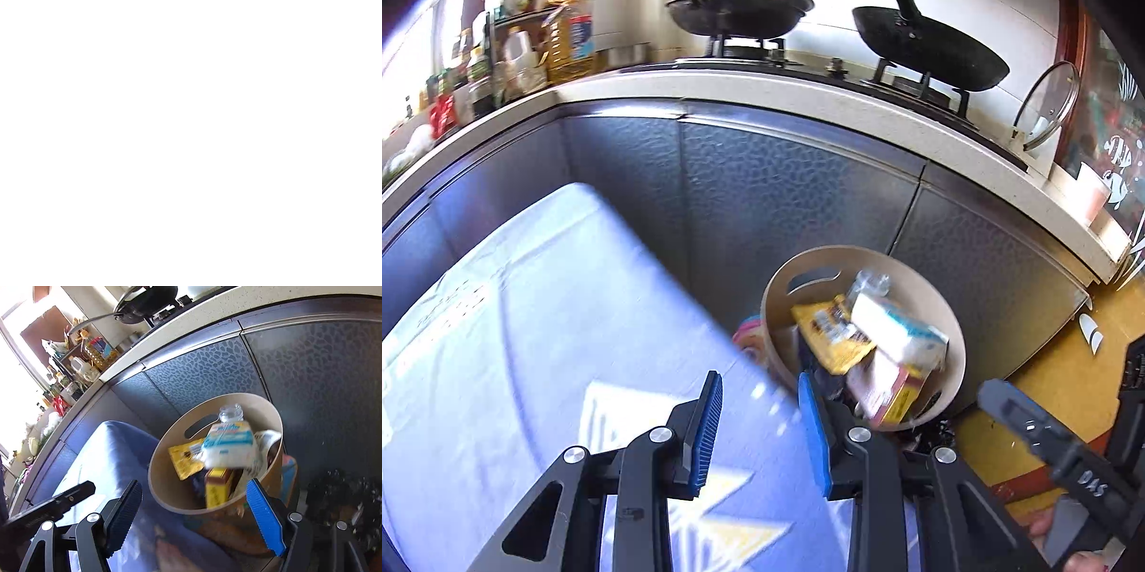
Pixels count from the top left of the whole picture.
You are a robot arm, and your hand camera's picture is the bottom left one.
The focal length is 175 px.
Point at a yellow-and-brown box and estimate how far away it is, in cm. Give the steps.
Location: (216, 488)
Endpoints: (205, 488), (231, 489)
Size in the image = √((231 - 205)² + (489 - 488)²) = 26 px
Real size ≈ 3.0 cm
Depth = focal length · real size / size in the image = 175 · 3.0 / 26 = 20.2 cm
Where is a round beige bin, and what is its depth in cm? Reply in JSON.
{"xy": [163, 494], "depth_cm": 24.5}
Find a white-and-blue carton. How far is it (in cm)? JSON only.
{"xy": [227, 449], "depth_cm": 19.1}
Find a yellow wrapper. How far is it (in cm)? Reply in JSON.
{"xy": [183, 460], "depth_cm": 27.9}
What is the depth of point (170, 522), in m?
0.199
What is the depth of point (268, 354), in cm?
26.6
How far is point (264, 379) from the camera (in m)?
0.317
